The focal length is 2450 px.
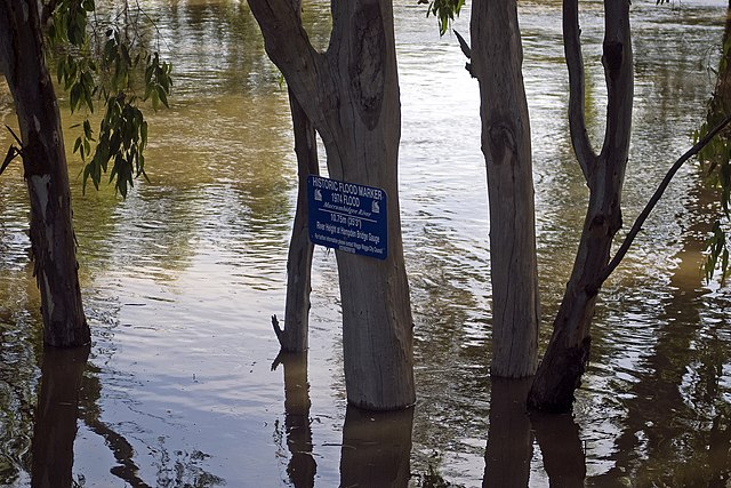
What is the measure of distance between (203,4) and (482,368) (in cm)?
4103

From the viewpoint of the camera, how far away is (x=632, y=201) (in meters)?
23.1

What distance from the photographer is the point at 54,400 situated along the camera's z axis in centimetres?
1403

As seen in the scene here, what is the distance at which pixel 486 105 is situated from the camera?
14.0 meters

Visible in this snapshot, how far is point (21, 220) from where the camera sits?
21457 mm

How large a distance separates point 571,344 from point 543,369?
1.08 feet

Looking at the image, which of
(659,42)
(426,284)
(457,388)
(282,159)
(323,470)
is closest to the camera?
(323,470)

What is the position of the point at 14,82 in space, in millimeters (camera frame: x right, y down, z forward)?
(-2103, -964, 14667)

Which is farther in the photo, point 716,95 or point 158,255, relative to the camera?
point 158,255

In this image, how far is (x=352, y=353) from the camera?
13.3 m

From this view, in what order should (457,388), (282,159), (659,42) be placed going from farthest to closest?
1. (659,42)
2. (282,159)
3. (457,388)

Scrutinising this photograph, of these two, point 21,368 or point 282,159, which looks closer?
point 21,368

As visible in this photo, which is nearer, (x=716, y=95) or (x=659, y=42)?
(x=716, y=95)

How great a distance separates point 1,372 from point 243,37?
101 ft

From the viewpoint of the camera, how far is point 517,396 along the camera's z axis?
558 inches

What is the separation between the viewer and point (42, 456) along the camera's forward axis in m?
12.4

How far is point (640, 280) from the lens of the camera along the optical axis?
61.7ft

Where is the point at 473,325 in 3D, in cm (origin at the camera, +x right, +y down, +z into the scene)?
(74, 56, 1683)

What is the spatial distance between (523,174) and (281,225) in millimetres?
7625

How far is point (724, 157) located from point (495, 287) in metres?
1.58

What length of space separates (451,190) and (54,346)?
9.09 meters

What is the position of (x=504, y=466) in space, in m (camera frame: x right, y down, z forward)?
(0.70, 1.12, 12.37)

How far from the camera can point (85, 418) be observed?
13.5 m
